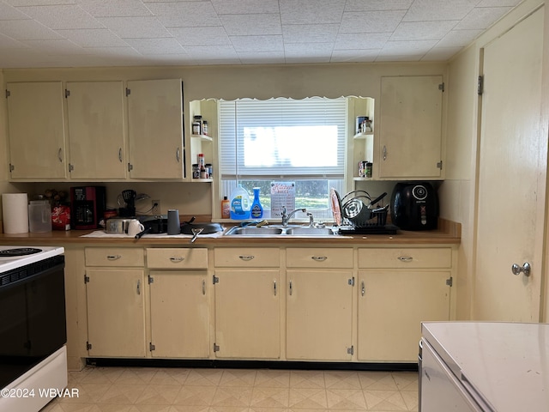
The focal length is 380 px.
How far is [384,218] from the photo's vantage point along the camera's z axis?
2645mm

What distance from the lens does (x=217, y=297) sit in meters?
2.49

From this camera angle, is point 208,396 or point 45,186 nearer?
point 208,396

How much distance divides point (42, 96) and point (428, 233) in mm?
2871

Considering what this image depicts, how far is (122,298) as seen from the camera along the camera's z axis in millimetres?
2523

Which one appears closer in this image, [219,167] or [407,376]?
[407,376]

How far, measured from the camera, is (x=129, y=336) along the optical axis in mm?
2543

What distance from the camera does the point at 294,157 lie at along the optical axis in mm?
3092

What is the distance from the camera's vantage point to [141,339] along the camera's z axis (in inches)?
99.9

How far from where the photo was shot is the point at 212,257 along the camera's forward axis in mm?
2484

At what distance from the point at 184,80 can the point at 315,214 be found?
1427 millimetres

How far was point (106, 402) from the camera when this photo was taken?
2.22 m

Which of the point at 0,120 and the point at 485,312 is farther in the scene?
the point at 0,120

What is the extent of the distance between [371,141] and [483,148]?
31.5 inches

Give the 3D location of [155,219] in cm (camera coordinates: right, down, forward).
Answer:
(-84, 9, 269)

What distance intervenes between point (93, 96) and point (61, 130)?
34cm

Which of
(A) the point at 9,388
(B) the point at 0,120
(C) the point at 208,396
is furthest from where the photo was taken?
(B) the point at 0,120

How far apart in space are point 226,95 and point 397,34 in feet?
3.93

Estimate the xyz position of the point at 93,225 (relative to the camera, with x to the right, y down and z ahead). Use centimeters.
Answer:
(-138, 15, 289)

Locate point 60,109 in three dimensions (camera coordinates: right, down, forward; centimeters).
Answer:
(-153, -69, 272)

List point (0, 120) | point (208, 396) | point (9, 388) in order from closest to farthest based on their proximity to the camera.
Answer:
point (9, 388), point (208, 396), point (0, 120)

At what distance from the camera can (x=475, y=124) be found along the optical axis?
2172 mm

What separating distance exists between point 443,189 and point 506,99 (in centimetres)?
92
